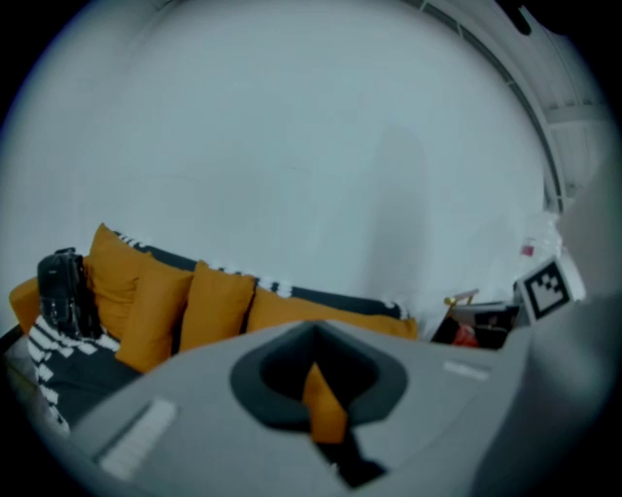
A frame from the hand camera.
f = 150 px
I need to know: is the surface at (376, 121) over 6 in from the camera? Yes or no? Yes.
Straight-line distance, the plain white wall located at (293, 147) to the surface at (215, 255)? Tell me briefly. Close to 17.0 in.
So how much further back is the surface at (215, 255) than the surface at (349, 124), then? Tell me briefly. 2.9 in, approximately.
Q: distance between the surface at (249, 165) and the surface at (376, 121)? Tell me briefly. Approximately 17.3 in.
